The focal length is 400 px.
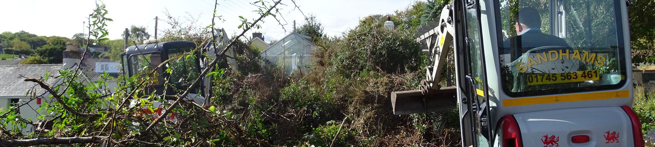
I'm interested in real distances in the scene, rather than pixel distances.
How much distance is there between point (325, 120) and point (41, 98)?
4.60 m

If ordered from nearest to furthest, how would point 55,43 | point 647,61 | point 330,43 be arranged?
point 647,61, point 330,43, point 55,43

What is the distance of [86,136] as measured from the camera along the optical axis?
429 cm

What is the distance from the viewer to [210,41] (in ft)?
17.5

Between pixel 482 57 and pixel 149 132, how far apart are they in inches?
140

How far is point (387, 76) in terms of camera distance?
26.7 feet

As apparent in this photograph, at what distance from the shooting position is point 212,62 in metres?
5.07

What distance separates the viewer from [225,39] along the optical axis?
28.8ft

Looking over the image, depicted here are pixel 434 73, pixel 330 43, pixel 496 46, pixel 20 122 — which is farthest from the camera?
pixel 330 43

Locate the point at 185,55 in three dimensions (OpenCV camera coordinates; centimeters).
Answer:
(-219, -28, 622)

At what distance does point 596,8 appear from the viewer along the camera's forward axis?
343 centimetres

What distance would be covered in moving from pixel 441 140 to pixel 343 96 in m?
2.32

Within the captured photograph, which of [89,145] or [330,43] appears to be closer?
[89,145]

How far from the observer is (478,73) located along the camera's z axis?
3.67 meters

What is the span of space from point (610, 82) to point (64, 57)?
15.5 meters

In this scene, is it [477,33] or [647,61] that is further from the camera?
[647,61]

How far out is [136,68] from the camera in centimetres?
1063

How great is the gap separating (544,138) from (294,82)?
25.5ft

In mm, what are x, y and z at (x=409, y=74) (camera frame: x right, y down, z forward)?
(1621, 29, 8016)

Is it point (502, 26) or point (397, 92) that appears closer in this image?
point (502, 26)

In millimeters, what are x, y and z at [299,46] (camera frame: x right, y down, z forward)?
(-1067, -1017, 15391)

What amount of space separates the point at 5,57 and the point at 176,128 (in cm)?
5037

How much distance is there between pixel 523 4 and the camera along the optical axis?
3.58 m
